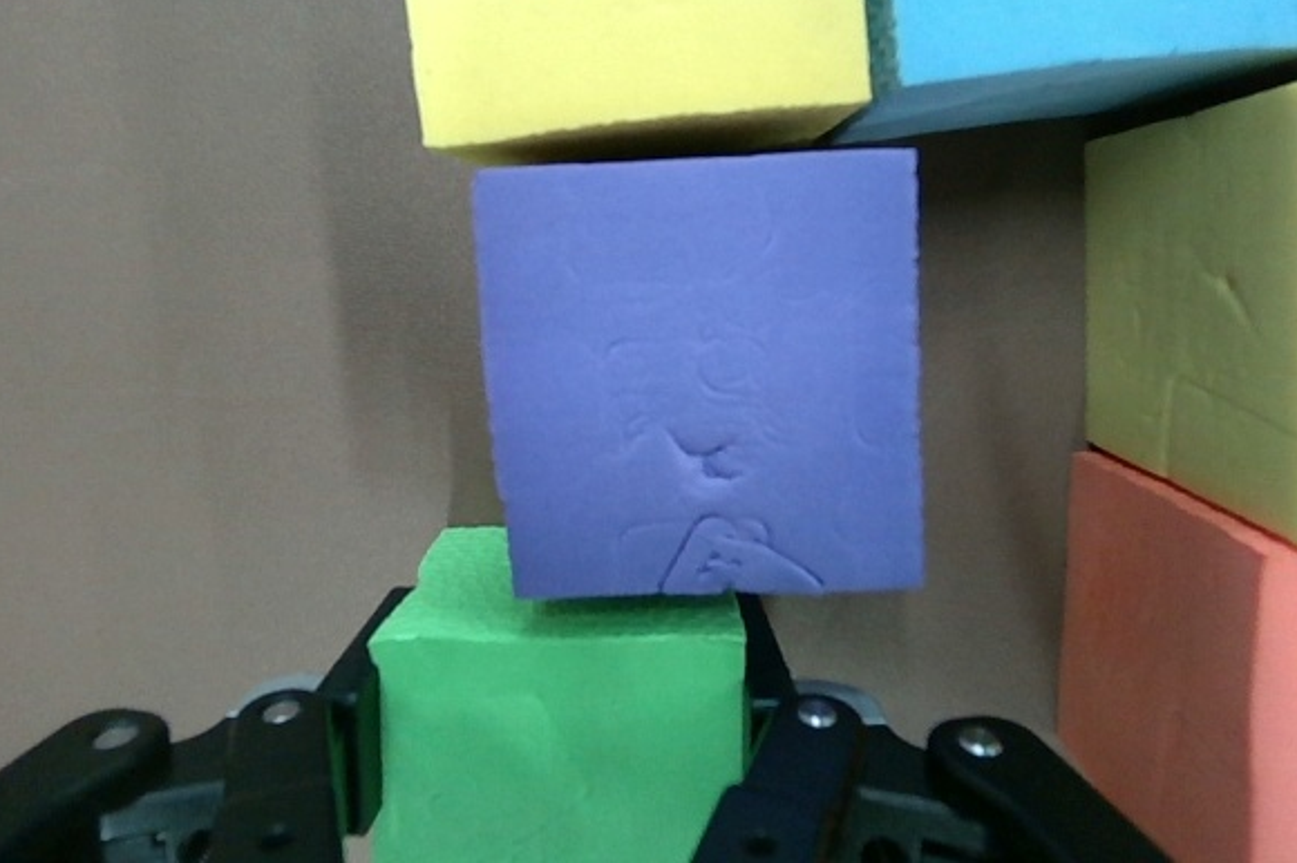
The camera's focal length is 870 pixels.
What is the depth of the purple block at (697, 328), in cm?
11.8
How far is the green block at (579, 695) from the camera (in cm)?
12.6
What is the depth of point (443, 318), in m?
0.178
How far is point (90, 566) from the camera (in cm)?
18.9
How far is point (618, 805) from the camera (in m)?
0.127
